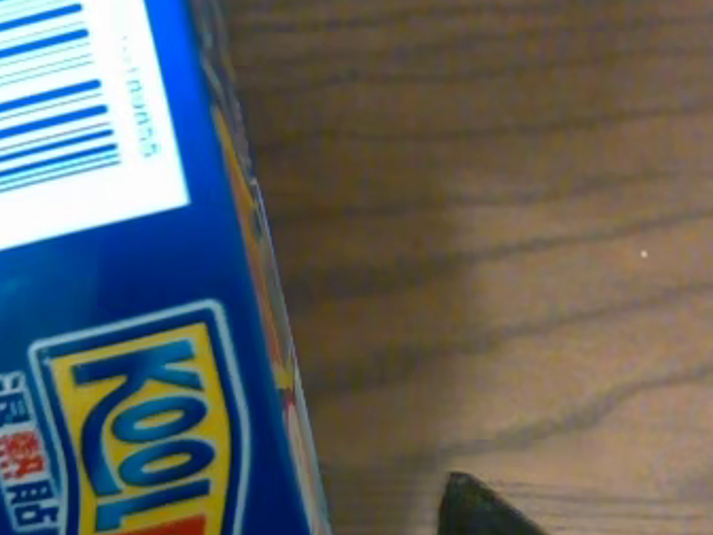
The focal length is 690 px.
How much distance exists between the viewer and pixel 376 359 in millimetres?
160

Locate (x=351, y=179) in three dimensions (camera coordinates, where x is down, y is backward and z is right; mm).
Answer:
(-19, -153, -2)

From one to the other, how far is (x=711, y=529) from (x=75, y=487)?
0.170m

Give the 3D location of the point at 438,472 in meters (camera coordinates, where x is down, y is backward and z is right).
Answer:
(0.048, -0.166, 0.018)

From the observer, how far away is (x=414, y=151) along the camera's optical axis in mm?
155

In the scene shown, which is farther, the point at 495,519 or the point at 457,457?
the point at 457,457

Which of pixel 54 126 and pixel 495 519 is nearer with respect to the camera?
pixel 54 126

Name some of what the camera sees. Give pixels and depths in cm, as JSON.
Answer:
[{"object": "blue kool fever box", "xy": [105, 321], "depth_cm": 4.9}]

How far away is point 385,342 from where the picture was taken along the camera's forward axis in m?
0.159

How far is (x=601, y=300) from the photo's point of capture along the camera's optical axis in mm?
166

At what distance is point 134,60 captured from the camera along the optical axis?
47 millimetres

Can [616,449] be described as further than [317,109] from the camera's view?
Yes

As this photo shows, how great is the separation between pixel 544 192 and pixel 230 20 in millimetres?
78

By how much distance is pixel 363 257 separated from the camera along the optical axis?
15.6 centimetres

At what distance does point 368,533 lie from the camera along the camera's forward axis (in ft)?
0.541

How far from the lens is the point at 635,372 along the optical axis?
17.0 centimetres

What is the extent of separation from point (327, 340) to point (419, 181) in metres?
0.041

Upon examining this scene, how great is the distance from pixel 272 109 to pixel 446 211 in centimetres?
4.4
